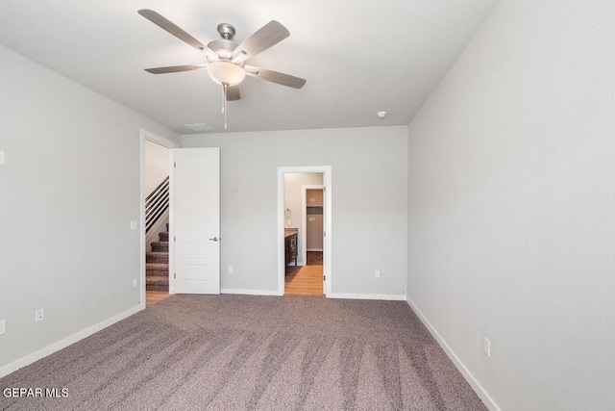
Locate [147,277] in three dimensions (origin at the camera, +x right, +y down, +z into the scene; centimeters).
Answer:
(-268, 121, 451)

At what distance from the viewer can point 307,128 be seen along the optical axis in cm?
416

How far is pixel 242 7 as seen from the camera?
5.47ft

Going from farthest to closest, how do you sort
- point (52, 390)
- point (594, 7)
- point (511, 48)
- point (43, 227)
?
point (43, 227)
point (52, 390)
point (511, 48)
point (594, 7)

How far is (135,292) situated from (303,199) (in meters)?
4.25

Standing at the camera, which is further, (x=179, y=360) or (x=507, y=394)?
(x=179, y=360)

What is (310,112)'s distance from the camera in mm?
3455

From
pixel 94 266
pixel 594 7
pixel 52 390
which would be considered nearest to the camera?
pixel 594 7

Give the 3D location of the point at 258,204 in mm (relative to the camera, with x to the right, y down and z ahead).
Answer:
(-776, -15, 4301)

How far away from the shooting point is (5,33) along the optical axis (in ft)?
6.31

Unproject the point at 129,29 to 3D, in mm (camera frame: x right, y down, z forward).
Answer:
(-1239, -1222, 1869)

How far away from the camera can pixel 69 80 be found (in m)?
2.63

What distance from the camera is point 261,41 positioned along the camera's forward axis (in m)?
1.57

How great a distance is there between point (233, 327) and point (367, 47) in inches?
119

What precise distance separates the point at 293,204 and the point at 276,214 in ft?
9.16

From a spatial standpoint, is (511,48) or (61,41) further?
(61,41)

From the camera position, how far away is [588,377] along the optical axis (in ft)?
3.43

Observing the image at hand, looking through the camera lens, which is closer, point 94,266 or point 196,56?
point 196,56

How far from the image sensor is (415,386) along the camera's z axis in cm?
198

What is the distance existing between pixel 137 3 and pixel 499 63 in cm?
224

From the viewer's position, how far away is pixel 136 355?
241 cm

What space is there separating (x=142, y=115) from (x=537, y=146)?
162 inches

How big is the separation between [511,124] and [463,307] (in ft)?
4.57
